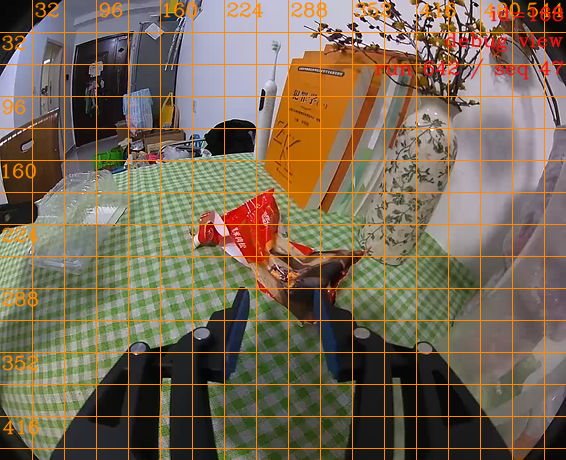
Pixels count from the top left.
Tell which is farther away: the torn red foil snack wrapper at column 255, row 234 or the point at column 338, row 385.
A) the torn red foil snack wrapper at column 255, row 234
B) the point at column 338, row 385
A
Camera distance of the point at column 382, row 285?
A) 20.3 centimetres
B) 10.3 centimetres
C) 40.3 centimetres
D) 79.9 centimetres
A
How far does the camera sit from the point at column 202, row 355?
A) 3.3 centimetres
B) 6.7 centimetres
B
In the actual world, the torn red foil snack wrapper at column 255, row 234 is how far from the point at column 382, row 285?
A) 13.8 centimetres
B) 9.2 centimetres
A
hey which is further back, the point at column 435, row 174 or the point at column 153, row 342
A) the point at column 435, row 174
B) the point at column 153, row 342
A
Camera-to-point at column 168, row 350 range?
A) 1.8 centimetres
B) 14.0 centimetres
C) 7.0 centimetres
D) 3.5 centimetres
C
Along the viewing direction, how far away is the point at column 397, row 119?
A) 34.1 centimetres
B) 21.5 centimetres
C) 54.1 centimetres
B
